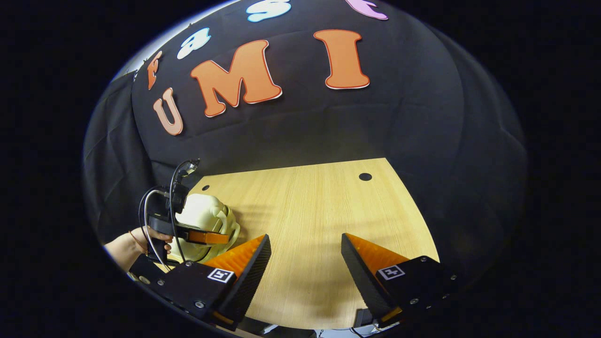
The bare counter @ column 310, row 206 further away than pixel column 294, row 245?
yes
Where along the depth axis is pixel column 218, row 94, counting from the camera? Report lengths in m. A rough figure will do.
It's about 0.45 metres away.
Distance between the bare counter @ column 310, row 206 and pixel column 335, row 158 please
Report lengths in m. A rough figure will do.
They're about 0.30 metres apart.
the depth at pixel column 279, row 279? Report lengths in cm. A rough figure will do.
Looks like 30 centimetres.
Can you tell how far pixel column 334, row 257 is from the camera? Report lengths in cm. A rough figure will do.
It's about 34 centimetres away.
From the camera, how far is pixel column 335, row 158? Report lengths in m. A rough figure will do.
That's 0.69 metres.
